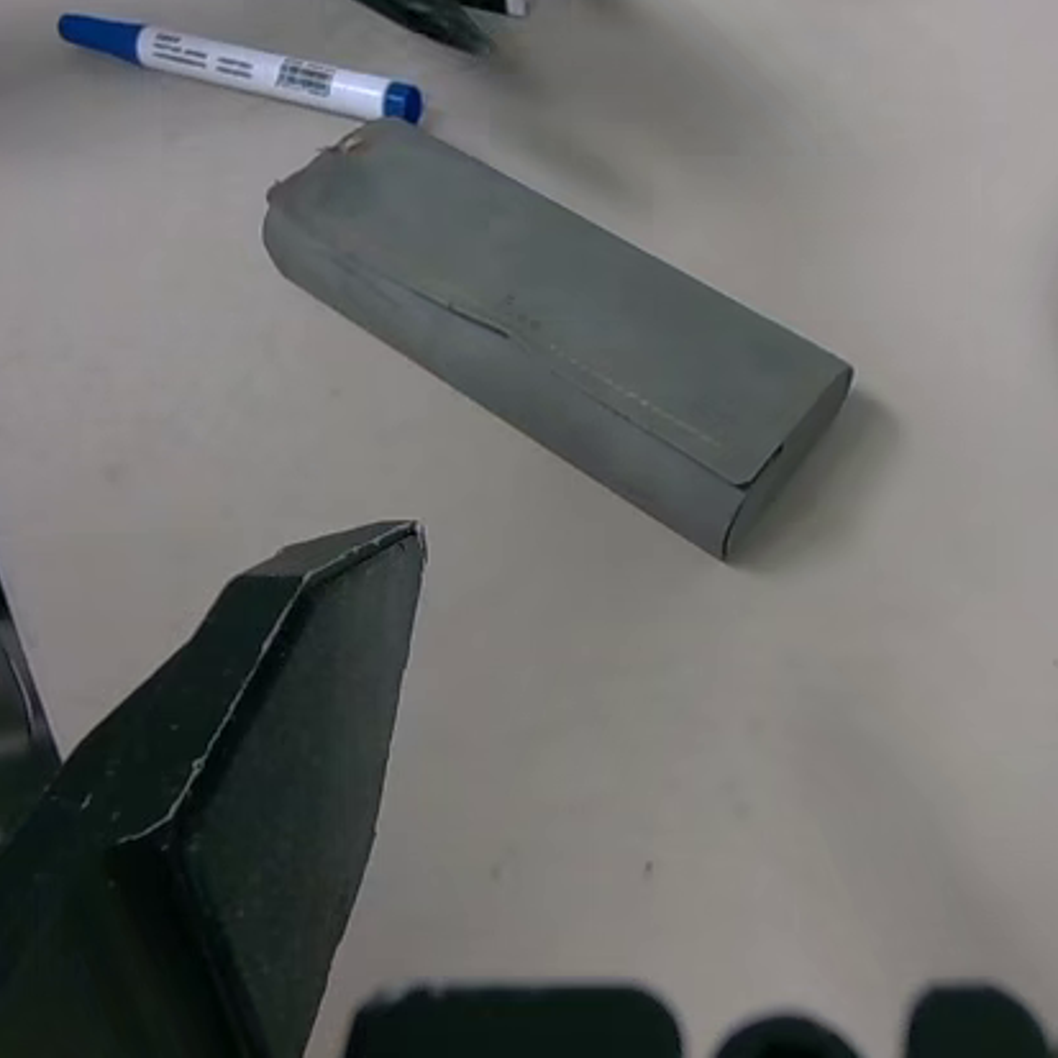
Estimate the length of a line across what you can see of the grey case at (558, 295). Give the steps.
Real span ≈ 5.2 cm
Edges: (487, 405), (601, 229)
Apparent span = sqrt((601 - 487)^2 + (405 - 229)^2) = 210 px
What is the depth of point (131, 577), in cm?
22.6
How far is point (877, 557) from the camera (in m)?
0.233
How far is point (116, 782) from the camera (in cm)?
6.0
